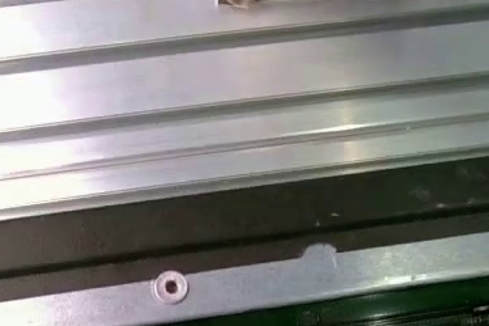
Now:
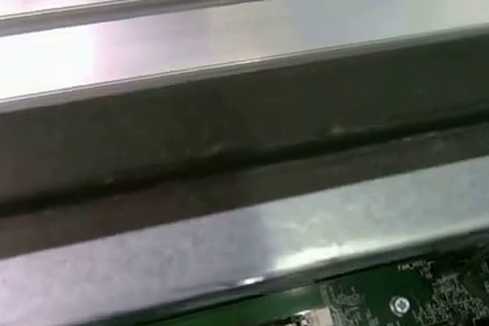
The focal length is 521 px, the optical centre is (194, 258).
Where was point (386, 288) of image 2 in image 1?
out of view
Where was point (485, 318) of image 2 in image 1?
out of view
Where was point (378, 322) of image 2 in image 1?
out of view
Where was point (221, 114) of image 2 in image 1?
moved
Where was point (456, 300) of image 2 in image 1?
out of view
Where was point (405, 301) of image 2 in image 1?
out of view
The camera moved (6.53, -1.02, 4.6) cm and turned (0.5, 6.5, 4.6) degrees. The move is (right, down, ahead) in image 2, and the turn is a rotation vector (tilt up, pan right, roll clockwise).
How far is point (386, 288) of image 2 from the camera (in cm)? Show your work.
In image 1: out of view, so can't triangulate
Depth by eye ≈ 20.4 cm
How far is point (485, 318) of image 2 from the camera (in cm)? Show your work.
In image 1: out of view, so can't triangulate
Depth by eye ≈ 20.4 cm
